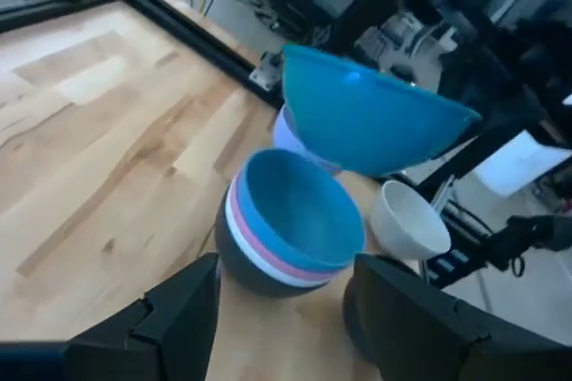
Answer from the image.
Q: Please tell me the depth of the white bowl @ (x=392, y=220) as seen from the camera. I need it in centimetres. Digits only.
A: 57
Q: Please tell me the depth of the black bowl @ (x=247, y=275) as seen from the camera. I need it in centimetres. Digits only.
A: 36
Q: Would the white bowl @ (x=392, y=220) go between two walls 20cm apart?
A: Yes.
